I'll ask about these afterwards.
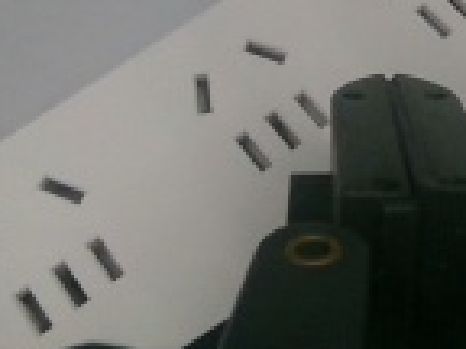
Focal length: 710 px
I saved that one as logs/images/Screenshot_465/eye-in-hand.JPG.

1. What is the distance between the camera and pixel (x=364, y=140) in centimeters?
8.2 cm
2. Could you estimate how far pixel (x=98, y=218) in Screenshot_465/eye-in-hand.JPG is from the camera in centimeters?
11.9 cm
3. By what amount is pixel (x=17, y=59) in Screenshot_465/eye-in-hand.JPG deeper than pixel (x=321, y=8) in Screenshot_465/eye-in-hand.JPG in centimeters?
3.5 cm
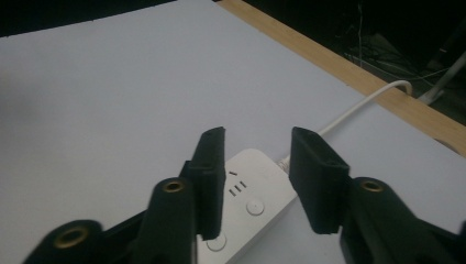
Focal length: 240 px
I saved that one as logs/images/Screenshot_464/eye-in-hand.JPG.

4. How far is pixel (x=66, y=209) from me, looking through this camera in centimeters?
21.7 cm
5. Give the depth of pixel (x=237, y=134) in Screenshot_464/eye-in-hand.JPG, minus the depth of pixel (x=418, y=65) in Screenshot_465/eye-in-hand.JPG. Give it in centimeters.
16.7 cm
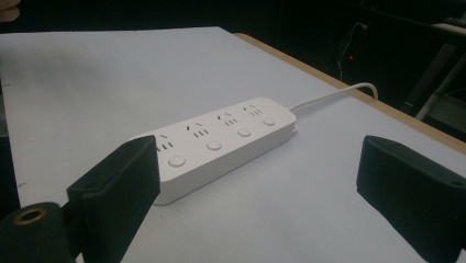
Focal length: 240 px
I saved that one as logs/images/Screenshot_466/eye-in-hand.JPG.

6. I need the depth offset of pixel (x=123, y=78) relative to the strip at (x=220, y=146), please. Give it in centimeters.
14.4 cm
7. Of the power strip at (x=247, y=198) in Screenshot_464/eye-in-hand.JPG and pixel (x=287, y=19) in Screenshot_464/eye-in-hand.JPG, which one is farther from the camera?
Pixel (x=287, y=19) in Screenshot_464/eye-in-hand.JPG
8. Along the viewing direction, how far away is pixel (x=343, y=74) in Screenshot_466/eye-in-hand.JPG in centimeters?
212.5 cm
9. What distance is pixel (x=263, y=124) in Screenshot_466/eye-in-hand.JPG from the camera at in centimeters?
28.4 cm
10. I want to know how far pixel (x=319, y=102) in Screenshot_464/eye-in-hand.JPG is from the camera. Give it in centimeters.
34.4 cm
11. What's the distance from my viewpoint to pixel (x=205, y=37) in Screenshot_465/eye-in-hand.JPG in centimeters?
13.0 cm
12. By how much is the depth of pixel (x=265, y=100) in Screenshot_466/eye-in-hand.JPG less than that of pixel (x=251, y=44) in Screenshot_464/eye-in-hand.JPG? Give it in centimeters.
10.0 cm
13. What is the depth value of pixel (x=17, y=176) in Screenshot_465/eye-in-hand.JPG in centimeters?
12.3 cm
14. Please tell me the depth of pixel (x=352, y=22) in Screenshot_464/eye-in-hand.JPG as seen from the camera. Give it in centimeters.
174.5 cm
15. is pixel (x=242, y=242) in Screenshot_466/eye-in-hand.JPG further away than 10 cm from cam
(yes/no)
Yes
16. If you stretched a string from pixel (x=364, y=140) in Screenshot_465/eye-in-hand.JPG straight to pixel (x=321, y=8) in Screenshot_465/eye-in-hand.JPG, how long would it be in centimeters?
5.6 cm
